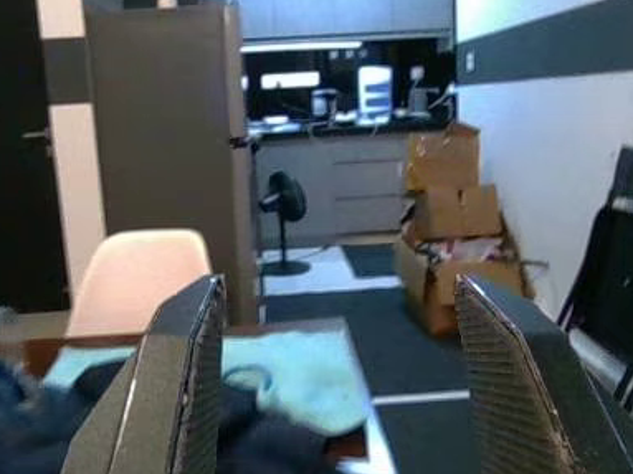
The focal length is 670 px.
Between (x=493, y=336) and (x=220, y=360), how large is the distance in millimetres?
40

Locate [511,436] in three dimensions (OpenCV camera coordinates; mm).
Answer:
(25, 25, 87)

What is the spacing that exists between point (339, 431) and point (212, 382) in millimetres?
513

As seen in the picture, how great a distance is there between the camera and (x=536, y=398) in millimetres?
82

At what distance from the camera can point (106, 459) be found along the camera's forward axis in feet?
0.238

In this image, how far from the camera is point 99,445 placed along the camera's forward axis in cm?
7.5

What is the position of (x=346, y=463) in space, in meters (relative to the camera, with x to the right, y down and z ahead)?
(0.023, 0.184, 0.552)

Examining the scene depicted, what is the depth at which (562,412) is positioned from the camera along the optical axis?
0.079m

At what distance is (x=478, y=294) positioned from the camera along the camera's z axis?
0.104 m

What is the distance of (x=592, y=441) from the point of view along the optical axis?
0.247ft

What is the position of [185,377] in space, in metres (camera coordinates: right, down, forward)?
(-0.016, 0.017, 0.082)

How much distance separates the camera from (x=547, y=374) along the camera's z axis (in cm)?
8.3

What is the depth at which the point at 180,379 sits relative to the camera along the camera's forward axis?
81mm

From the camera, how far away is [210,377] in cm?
9.2
